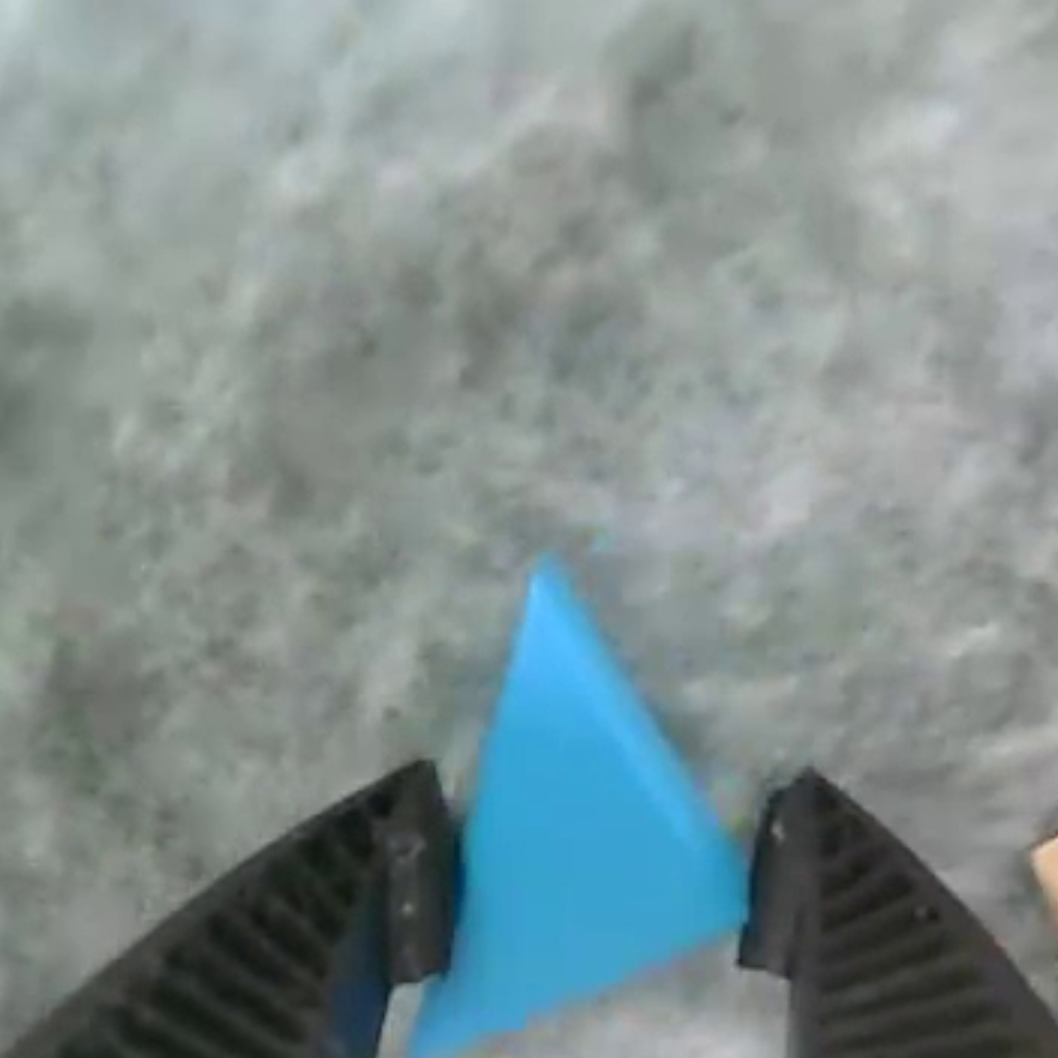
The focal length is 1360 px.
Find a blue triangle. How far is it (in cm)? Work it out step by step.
Position in the image: (569, 828)
Edges: (472, 808), (747, 875)
Apparent size = sqrt((747 - 472)^2 + (875 - 808)^2) = 283 px
True size ≈ 2.6 cm
Distance from the camera = focal length * true size / apparent size = 1360 * 2.6 / 283 = 12.5 cm
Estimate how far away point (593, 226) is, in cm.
11.1
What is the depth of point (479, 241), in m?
0.112
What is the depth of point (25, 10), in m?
0.108
